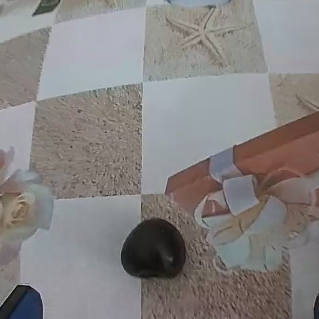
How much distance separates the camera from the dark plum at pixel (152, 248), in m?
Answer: 0.134 m
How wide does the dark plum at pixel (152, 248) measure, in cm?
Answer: 2.6 cm
